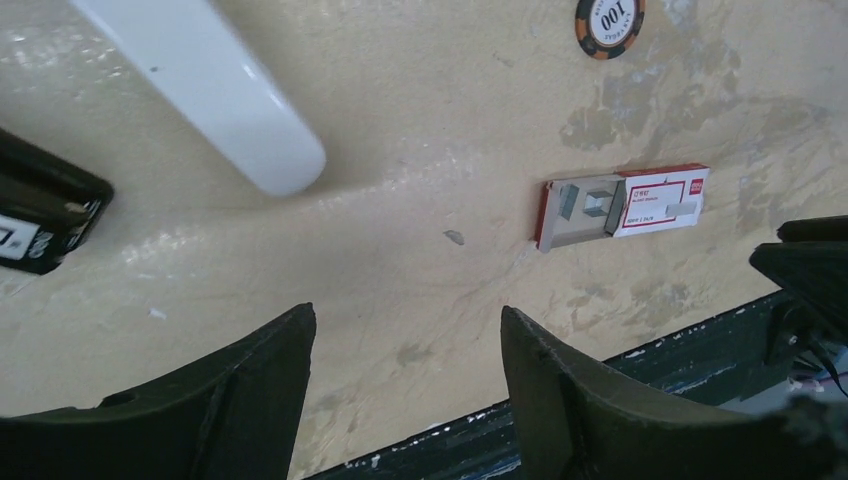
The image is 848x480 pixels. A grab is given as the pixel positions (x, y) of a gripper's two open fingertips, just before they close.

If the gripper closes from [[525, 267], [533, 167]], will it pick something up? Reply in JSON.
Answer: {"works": false, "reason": "slips"}

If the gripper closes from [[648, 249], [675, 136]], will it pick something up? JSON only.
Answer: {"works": true}

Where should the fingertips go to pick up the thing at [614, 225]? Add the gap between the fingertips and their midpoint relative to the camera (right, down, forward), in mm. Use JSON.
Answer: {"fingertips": [[611, 248], [628, 152]], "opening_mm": 63, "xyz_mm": [116, -25, 263]}

